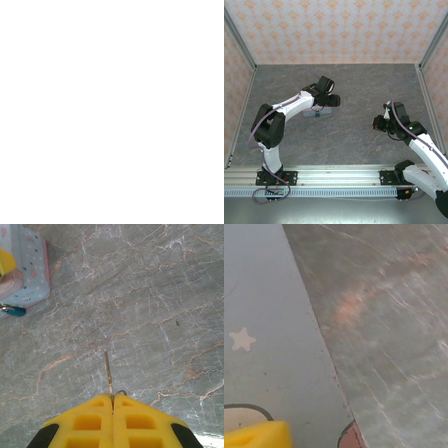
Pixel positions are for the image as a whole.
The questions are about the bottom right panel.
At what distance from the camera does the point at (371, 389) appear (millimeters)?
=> Roughly 179mm from the viewpoint.
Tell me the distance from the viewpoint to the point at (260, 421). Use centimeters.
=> Approximately 9.2cm.
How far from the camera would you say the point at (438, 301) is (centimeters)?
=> Maybe 18.1cm.
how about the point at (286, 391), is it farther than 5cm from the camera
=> yes
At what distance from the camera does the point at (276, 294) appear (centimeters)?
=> About 9.4cm.
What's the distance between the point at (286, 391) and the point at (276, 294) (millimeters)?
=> approx 24mm
